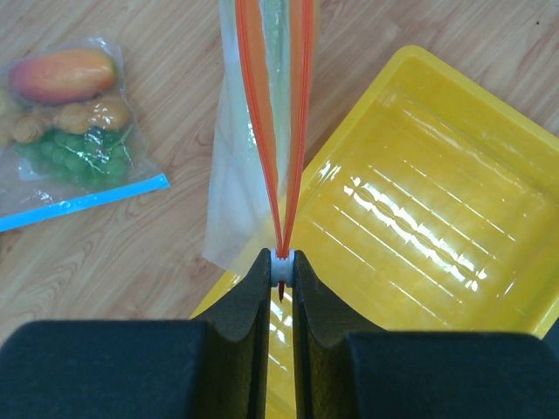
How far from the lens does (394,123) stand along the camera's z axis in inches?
14.44

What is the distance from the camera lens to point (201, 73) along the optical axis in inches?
15.32

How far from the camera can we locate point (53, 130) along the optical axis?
341 millimetres

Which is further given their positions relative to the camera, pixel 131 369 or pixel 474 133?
pixel 474 133

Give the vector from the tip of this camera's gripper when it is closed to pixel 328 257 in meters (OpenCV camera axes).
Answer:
(0.047, 0.027, 0.209)

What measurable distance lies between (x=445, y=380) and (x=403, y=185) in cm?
35.1

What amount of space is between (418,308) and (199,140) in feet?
0.970

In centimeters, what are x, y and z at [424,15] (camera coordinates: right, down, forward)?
(15.6, -22.1, 37.8)

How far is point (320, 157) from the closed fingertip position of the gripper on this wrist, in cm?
17.8

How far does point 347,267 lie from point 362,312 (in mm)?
49

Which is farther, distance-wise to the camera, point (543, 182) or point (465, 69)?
point (465, 69)

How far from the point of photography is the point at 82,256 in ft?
1.239

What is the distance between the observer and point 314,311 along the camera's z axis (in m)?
0.082

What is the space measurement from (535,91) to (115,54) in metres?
0.454

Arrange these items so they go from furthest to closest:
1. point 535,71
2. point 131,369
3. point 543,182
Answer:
point 535,71 > point 543,182 > point 131,369

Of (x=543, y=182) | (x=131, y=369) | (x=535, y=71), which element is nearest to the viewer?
(x=131, y=369)

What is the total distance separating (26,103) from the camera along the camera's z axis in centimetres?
35.2

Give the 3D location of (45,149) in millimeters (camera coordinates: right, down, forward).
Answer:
(-246, -64, 346)

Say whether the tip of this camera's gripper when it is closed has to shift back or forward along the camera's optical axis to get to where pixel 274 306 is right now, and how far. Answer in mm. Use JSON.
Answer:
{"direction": "forward", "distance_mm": 207}

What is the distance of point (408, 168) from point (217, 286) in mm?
230

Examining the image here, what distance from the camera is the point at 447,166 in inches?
14.13

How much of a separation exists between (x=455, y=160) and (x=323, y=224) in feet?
0.511

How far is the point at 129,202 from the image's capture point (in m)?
0.380

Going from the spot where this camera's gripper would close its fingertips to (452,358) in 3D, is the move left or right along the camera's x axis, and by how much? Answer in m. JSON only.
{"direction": "right", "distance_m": 0.016}

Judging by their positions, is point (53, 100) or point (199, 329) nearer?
point (199, 329)

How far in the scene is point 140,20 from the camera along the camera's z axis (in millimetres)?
401

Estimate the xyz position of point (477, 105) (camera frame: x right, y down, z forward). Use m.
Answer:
(0.178, -0.099, 0.313)
